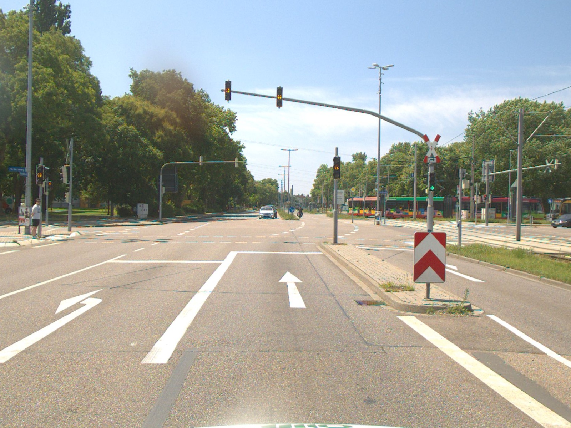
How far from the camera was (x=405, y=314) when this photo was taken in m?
8.38

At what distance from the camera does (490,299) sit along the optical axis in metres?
9.79

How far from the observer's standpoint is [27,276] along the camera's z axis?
12456 mm

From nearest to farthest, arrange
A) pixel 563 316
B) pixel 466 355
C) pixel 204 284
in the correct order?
pixel 466 355 → pixel 563 316 → pixel 204 284

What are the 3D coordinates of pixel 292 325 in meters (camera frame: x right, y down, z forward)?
(0.09, 1.37, 7.41)

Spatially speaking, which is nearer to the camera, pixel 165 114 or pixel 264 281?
pixel 264 281

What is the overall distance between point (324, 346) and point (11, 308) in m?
4.95

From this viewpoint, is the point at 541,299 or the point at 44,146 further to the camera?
the point at 44,146

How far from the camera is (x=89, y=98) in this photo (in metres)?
52.6

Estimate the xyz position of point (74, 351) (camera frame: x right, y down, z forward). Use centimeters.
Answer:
(-222, 138, 603)

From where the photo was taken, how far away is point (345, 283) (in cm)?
1140

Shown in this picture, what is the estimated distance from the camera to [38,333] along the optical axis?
6897 millimetres

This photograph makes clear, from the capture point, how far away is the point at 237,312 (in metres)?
8.33

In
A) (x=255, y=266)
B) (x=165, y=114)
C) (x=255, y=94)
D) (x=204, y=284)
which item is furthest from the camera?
(x=165, y=114)

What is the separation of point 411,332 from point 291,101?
19.8 metres

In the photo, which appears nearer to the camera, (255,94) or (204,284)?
(204,284)

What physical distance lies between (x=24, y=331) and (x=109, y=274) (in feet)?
19.4

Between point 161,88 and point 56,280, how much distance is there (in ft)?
186

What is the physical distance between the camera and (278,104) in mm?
25599

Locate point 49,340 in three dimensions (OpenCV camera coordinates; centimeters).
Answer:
(-270, 138, 654)

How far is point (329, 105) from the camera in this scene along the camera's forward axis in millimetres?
25824

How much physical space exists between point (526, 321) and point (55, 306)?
6.88 metres

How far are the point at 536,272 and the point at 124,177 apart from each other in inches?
1892
